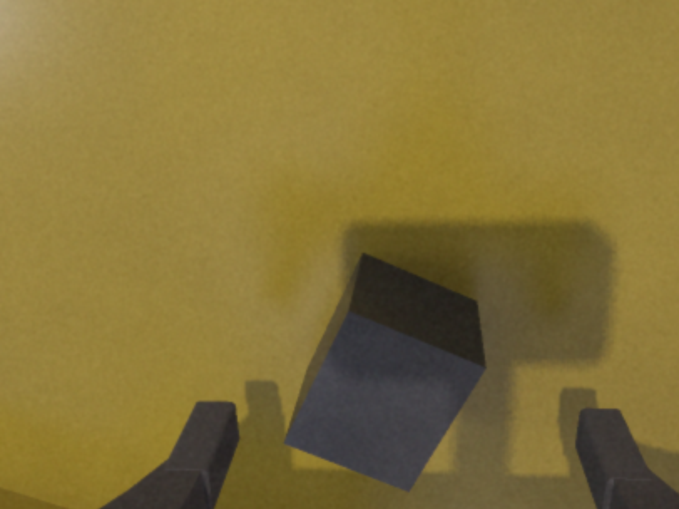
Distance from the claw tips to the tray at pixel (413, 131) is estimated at 3 inches.
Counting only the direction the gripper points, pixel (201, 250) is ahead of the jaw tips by 1 inch.
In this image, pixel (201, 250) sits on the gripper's left.
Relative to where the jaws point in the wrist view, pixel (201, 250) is 1 inch up.
